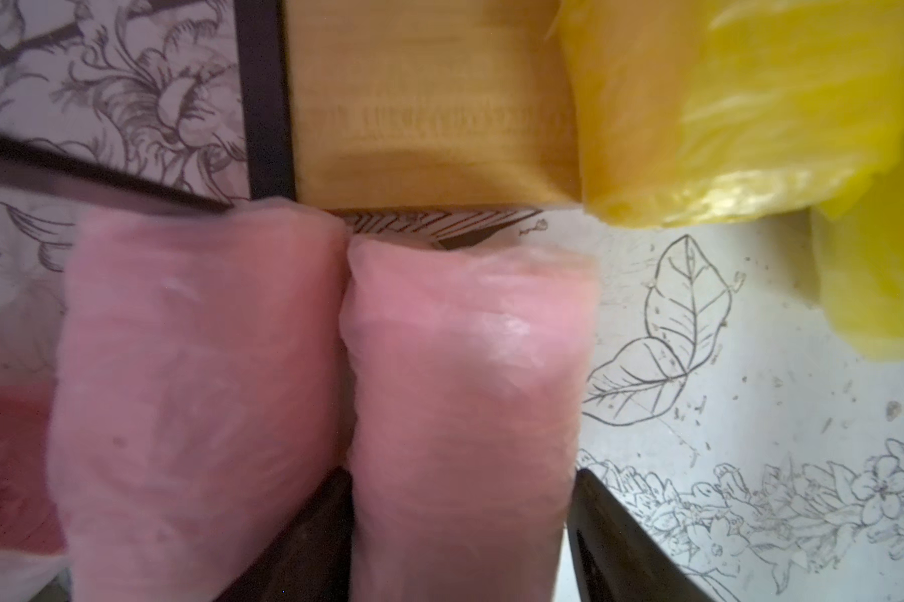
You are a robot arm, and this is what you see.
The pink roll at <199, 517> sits 61 millimeters from the gripper's fingertips.
